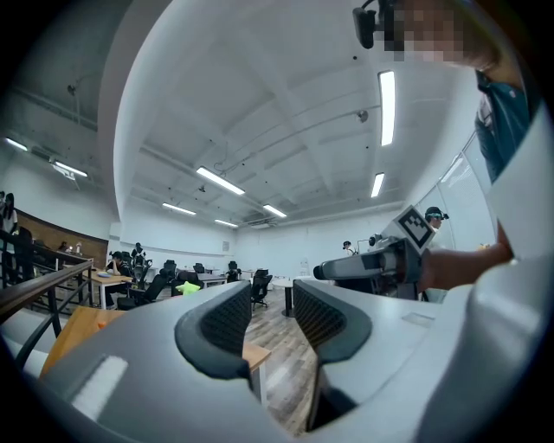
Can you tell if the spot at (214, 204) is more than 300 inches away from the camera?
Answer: No.
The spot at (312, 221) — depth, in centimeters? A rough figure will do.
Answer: Approximately 546 centimeters.
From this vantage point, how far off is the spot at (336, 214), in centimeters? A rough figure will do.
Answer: Approximately 459 centimeters.
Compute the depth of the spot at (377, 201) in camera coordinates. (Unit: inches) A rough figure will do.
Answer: Approximately 156 inches.
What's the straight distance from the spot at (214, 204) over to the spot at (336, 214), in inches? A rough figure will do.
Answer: Approximately 194 inches.
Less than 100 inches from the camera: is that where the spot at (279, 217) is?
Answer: No.
